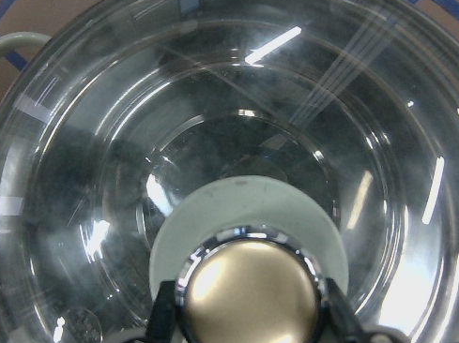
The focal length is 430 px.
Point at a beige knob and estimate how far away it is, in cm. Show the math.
Location: (252, 302)
Edges: (184, 303), (318, 303)
Size in the image = 318 - 184 = 134 px
Actual size: about 4.3 cm
Distance = focal length * actual size / size in the image = 430 * 4.3 / 134 = 13.8 cm
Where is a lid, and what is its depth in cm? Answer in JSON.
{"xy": [191, 115], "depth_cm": 27.7}
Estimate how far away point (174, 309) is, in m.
0.138
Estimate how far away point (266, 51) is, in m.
0.241
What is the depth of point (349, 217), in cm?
27.0
